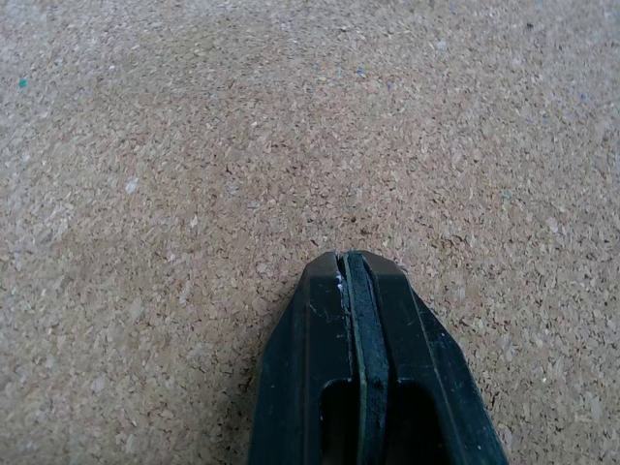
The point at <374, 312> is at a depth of 70 millimetres.
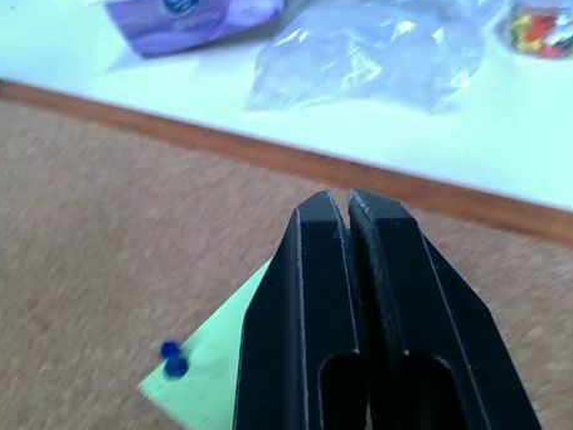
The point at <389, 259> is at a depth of 72 millimetres.
